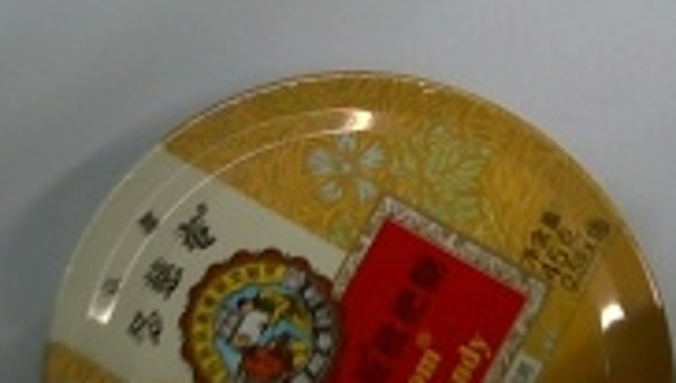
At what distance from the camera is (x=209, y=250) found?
0.085m

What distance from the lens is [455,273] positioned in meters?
0.087

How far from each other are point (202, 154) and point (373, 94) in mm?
19

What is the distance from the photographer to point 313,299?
0.280 feet

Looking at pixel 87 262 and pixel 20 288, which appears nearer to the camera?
pixel 87 262

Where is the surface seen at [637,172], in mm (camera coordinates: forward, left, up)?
(114, -41, 2)

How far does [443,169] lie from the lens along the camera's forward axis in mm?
88

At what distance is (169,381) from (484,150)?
4.2 cm

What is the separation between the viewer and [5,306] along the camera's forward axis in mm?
108

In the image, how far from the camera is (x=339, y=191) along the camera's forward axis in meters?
0.087

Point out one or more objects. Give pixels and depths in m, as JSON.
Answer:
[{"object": "round gold candy tin", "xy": [365, 381], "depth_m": 0.085}]

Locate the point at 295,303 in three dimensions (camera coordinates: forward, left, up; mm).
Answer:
(85, 5, -12)

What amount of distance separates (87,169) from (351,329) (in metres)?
0.047

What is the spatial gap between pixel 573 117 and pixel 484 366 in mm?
44

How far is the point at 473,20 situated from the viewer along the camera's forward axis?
0.376 feet

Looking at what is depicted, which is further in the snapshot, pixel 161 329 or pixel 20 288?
pixel 20 288

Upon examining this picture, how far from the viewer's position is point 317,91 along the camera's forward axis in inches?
3.44
